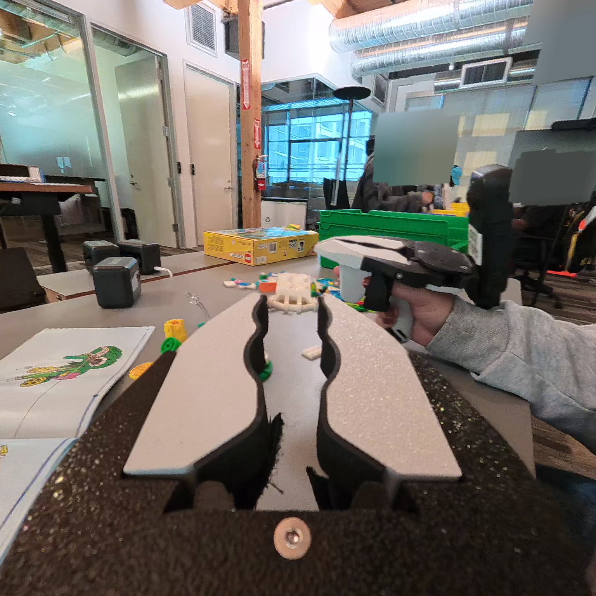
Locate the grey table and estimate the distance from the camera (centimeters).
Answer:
(203, 292), 53.4 centimeters

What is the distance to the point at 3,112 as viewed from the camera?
292.0cm

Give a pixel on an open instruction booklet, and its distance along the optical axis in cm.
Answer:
(38, 384), 24.8 cm

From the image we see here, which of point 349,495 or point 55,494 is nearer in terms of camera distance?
point 55,494

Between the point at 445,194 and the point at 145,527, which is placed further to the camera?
the point at 445,194

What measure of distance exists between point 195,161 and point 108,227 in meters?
1.620

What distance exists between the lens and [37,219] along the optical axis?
3290 mm

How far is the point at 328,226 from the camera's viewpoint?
28.42 inches

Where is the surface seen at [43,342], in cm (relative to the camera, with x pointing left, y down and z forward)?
(27.9, 4.9, 33.1)

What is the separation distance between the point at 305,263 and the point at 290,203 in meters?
4.352

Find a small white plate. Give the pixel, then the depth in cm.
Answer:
(311,352), 33.9 cm

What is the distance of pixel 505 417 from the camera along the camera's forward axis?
255 mm

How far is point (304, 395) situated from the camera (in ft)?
0.886

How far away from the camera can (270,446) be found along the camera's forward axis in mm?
210

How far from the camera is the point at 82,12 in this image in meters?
3.234

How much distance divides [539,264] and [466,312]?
3.200m

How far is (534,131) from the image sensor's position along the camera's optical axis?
4.973 m

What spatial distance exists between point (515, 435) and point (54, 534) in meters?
0.286

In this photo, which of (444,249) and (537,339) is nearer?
(537,339)

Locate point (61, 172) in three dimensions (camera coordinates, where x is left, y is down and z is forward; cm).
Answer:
(255.6, -134.1, 340.4)
